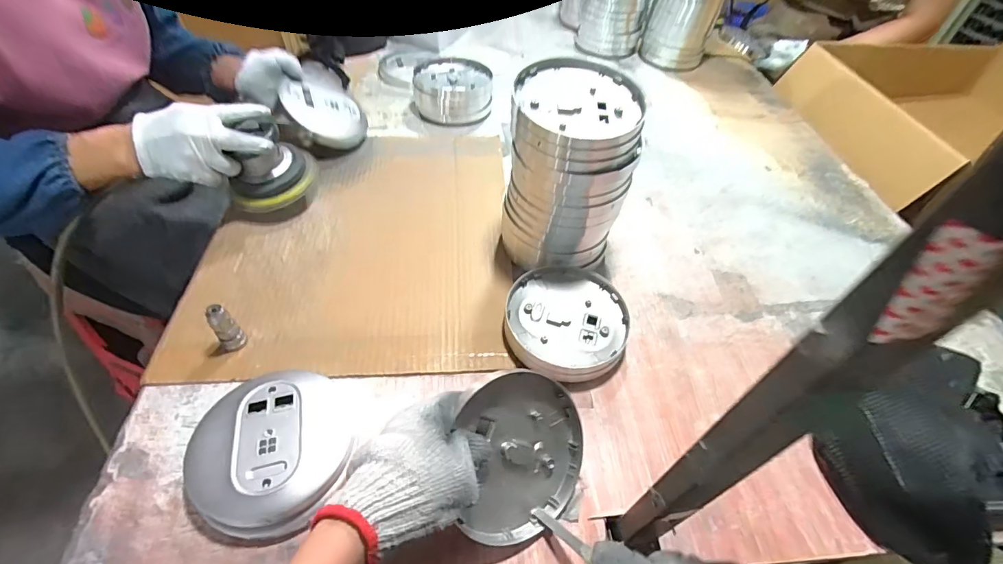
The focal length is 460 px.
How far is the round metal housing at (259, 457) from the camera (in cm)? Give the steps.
Endpoints: (185, 449), (353, 449)
Actual span ≈ 14.9 cm
Span in the image = 353 - 185 = 168 px
Distance from the camera = focal length * actual span / span in the image = 460 * 14.9 / 168 = 40.8 cm
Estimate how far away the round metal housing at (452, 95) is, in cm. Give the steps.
Endpoints: (411, 91), (492, 91)
Actual span ≈ 14.3 cm
Span in the image = 492 - 411 = 81 px
Distance from the camera = focal length * actual span / span in the image = 460 * 14.3 / 81 = 81.2 cm
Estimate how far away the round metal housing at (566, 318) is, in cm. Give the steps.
Endpoints: (502, 325), (630, 325)
Actual span ≈ 14.5 cm
Span in the image = 630 - 502 = 128 px
Distance from the camera = focal length * actual span / span in the image = 460 * 14.5 / 128 = 52.1 cm
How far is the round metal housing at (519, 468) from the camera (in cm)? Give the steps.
Endpoints: (518, 369), (518, 545)
Actual span ≈ 15.1 cm
Span in the image = 545 - 369 = 176 px
Distance from the camera = focal length * actual span / span in the image = 460 * 15.1 / 176 = 39.5 cm
